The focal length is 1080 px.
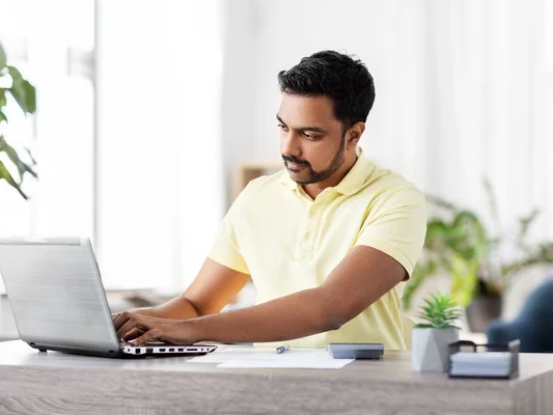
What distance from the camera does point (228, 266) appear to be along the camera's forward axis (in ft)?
8.28

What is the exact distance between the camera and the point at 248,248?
247 centimetres

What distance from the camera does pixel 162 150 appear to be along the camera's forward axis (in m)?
5.49

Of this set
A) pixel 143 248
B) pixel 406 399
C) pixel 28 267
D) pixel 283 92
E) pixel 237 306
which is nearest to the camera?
pixel 406 399

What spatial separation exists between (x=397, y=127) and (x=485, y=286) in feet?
3.56

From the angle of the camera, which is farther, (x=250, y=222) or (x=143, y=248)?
(x=143, y=248)

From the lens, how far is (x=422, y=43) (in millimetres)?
6207

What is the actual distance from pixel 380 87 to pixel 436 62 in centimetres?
35

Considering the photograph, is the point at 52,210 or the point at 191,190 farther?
the point at 191,190

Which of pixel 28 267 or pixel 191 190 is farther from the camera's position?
pixel 191 190

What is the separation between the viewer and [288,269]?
7.85ft

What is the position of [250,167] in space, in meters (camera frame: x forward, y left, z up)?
(6.18, 0.15, 0.23)

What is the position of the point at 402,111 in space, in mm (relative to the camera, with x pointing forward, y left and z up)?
(6184, -719, 550)

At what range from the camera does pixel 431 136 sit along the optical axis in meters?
6.21

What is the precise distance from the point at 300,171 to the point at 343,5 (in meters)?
4.20

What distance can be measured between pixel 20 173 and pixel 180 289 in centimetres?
287

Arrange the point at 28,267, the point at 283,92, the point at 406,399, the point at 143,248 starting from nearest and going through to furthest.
1. the point at 406,399
2. the point at 28,267
3. the point at 283,92
4. the point at 143,248

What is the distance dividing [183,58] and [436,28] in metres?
1.52

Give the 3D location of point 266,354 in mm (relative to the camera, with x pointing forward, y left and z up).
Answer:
(1978, 19, -269)

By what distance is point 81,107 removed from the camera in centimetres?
514

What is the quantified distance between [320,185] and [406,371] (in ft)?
2.75

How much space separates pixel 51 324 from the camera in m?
2.00

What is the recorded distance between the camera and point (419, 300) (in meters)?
6.10
